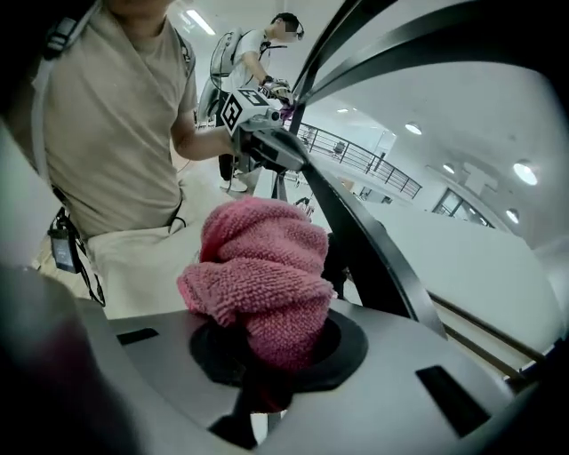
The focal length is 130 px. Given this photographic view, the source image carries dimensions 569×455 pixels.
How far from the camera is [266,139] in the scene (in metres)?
0.224

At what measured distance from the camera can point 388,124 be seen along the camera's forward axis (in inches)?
132.02

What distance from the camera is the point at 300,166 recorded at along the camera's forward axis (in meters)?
0.225

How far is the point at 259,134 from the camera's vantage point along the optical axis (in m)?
0.226
